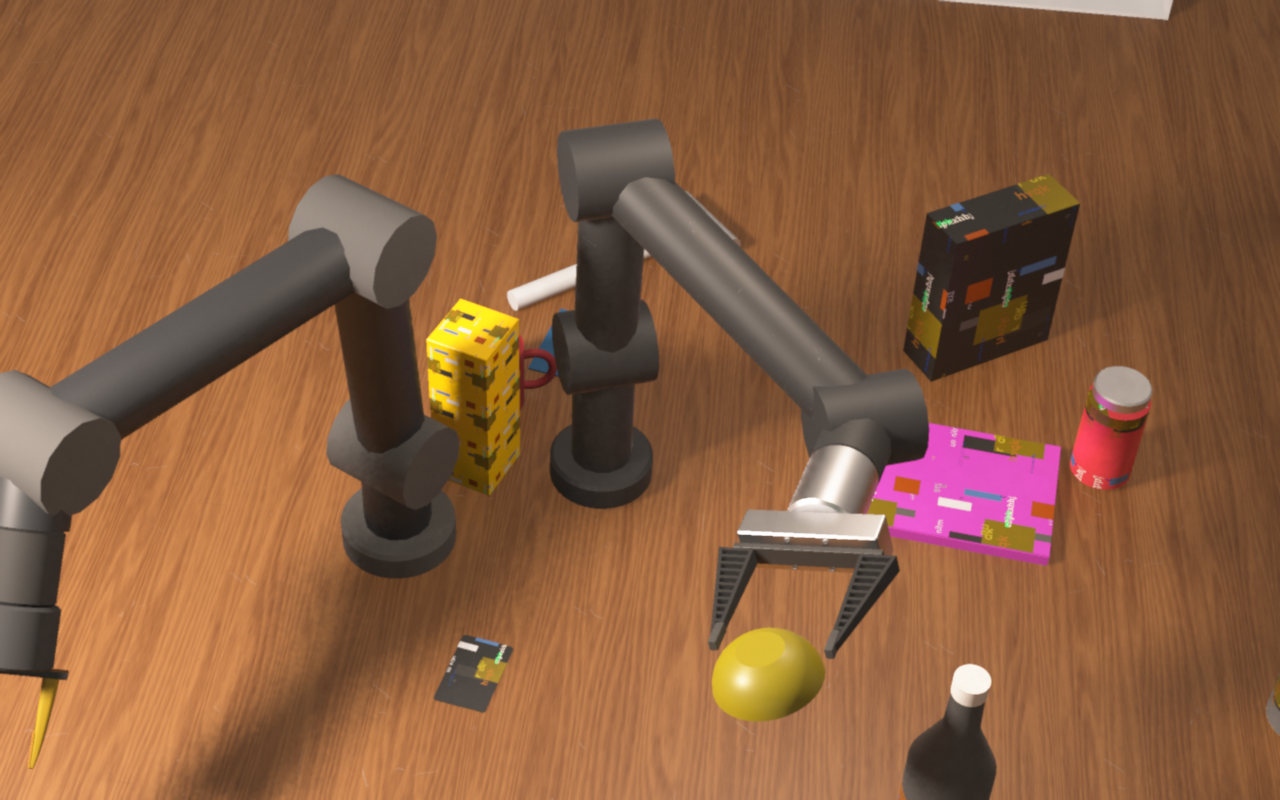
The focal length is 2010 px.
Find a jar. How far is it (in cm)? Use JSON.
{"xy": [1111, 428], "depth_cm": 213.8}
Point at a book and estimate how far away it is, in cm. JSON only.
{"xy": [974, 495], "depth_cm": 217.7}
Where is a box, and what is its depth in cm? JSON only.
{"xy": [989, 276], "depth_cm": 224.5}
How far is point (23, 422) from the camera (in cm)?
164.0
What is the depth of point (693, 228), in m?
1.84
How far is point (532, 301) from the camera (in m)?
2.38
